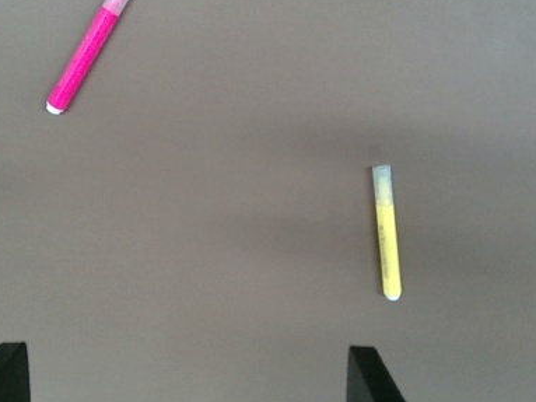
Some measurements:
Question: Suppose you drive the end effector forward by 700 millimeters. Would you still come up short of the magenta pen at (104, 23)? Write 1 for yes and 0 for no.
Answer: 0

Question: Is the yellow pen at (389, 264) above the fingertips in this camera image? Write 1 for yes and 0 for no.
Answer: 1

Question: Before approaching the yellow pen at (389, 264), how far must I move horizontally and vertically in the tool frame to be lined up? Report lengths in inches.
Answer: 6.4 inches right and 2.9 inches down

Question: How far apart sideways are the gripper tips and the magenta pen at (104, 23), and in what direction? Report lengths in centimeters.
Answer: 8.8 centimeters left

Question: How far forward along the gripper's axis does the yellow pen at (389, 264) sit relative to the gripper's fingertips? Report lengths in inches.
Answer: approx. 13.1 inches

